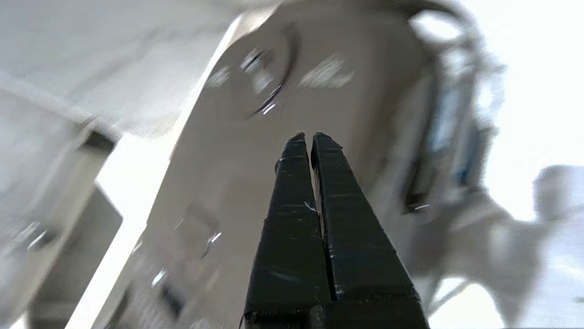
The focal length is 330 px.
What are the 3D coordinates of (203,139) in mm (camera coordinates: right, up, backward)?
(-93, 26, -336)

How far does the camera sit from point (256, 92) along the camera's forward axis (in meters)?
0.296

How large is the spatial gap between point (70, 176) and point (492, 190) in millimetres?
1282

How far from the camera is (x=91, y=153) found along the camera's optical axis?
45.82 inches

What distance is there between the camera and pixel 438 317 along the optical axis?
0.304m

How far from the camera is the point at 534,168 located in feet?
0.982

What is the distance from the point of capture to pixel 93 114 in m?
0.672

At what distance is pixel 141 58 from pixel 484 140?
2.233 ft

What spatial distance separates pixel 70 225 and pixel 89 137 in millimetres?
346

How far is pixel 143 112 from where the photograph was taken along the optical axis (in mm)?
738

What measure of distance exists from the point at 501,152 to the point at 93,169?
1.273 meters

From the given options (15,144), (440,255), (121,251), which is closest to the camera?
(440,255)

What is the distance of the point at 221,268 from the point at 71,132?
112.5 centimetres

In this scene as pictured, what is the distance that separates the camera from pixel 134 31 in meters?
0.683

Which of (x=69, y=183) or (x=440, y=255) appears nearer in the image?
(x=440, y=255)

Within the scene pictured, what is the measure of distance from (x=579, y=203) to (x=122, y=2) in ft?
2.605

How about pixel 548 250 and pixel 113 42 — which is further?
pixel 113 42

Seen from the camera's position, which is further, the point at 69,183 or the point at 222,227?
the point at 69,183

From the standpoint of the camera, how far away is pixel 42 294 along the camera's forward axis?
1089mm

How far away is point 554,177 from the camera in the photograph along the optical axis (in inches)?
11.33

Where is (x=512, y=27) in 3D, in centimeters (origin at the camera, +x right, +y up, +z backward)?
(25.0, 15.6, -36.8)

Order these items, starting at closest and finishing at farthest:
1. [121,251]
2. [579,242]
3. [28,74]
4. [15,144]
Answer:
[579,242], [28,74], [121,251], [15,144]

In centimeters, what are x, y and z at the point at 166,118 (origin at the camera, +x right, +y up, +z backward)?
(-30.2, 11.0, -77.4)
